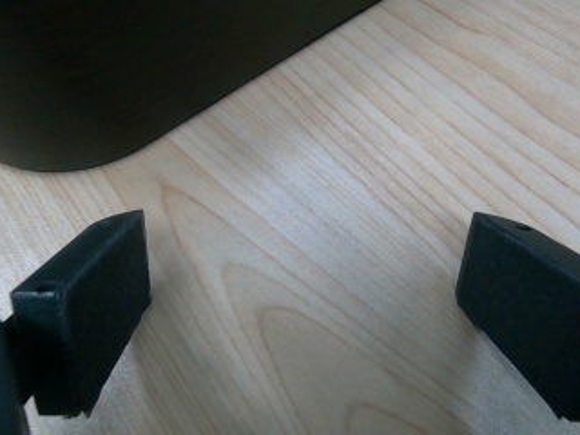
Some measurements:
What's the z-distance of the spot at pixel (247, 390) from the camera (cm)? Return JSON.
Answer:
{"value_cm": 9.0}
Say the depth of the dark tray near (98, 82). Report lengths in cm. Return JSON.
Answer:
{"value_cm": 9.2}
In three-dimensional space, how far apart are the dark tray near (98, 82) and the spot at pixel (437, 343) (cm)? Return JSON.
Answer:
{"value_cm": 10.3}
Guess how far the spot at pixel (212, 365) is from the lens. Report lengths in cm. Return JSON.
Answer:
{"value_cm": 9.2}
distance from the spot at pixel (231, 397) to the spot at pixel (414, 386) (cm)? Return JSON.
Answer:
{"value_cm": 4.2}
the spot at pixel (414, 386) further than 4 centimeters from cam
Return JSON.
Answer:
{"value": true}
